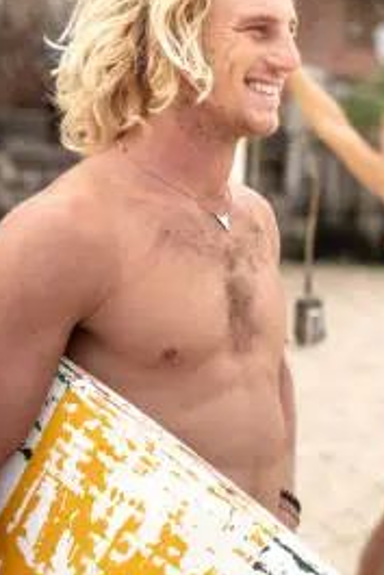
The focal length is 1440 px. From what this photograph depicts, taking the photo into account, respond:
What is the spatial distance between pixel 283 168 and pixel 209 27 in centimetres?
1349

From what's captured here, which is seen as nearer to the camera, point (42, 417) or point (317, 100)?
point (42, 417)

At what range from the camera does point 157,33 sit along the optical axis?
5.65 feet

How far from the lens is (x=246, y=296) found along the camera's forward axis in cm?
186

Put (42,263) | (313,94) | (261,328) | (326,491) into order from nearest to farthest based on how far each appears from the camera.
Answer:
(42,263)
(261,328)
(313,94)
(326,491)

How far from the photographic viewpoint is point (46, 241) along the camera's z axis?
160cm

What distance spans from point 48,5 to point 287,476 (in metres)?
8.81

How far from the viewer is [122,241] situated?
168cm

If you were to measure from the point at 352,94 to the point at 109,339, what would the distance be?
12758 millimetres

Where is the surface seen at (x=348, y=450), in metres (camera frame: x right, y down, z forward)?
(0.76, 0.79, 6.99)

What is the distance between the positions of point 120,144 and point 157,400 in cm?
32

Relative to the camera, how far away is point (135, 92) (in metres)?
1.81

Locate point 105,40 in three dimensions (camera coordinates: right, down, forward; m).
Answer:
(-0.11, -0.30, 1.79)

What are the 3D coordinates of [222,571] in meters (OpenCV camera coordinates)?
(0.03, 0.32, 1.63)

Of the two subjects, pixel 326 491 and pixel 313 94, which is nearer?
pixel 313 94

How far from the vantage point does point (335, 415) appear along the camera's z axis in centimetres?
778

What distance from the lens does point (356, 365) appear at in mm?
9261

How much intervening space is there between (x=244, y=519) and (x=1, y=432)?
11.6 inches

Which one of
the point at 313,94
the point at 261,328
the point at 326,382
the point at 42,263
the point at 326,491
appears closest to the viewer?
the point at 42,263

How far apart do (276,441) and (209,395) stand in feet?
0.52

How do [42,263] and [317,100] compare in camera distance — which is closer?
[42,263]

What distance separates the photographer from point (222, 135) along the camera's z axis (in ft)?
5.93

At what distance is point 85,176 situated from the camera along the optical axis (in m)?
1.72
